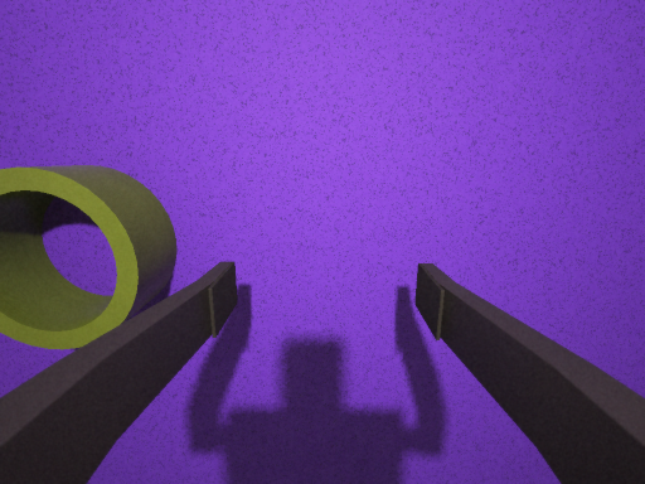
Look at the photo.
Relative to the end effector, the roll of tape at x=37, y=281 falls on the left.
Relative to my fingers, the surface at x=498, y=61 is on my right.
In the end effector frame, the vertical misalignment between the approach axis and the surface at x=498, y=61 is 4.5 inches up.
Between the surface at x=229, y=62 and the surface at x=439, y=253, my fingertips are closest to the surface at x=439, y=253.
